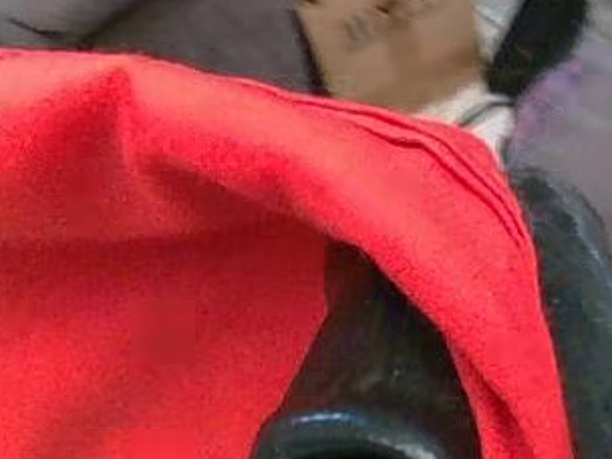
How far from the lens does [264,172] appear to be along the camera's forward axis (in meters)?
0.064

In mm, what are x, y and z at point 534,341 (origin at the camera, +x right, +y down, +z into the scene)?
(17, 8, 61)

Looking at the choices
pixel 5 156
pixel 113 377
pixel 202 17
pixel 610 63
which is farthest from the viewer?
pixel 202 17

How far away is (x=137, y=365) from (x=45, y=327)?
0.015 m

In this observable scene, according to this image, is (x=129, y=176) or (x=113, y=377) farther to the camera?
(x=113, y=377)

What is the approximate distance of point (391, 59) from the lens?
1096mm

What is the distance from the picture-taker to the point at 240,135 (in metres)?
0.066

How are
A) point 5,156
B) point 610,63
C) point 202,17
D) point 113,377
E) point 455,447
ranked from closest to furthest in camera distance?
point 455,447 → point 5,156 → point 113,377 → point 610,63 → point 202,17

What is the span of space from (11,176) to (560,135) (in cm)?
29.7

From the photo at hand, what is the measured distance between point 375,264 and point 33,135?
0.034 m

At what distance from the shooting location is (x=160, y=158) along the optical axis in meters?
0.071

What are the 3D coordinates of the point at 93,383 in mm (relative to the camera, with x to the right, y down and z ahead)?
(-31, 22, 125)

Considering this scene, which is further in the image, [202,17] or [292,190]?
[202,17]

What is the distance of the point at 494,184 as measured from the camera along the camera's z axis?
0.068 metres

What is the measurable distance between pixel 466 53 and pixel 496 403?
113.0cm

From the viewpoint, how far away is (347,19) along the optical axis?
1031 millimetres

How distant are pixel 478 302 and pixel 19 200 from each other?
47 millimetres

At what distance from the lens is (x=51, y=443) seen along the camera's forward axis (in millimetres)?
139

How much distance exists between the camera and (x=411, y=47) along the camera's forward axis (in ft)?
3.600

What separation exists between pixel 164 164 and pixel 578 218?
3.6cm

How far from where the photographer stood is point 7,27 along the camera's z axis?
725 millimetres

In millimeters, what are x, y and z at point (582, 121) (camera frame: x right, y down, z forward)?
(115, -45, 335)

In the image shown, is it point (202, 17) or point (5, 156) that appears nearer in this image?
point (5, 156)
